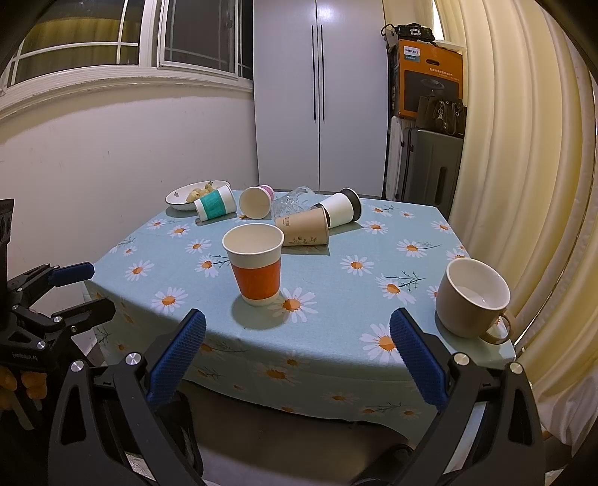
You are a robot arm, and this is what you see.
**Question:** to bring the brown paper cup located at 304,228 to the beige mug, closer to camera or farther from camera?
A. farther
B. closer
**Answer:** B. closer

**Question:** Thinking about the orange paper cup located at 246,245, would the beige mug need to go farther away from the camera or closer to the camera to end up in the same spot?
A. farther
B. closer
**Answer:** A. farther

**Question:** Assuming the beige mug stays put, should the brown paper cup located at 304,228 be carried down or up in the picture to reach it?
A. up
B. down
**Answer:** B. down

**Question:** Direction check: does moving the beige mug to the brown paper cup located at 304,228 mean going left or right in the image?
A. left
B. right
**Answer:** A. left

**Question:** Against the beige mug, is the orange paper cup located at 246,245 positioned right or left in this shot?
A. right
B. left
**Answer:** B. left

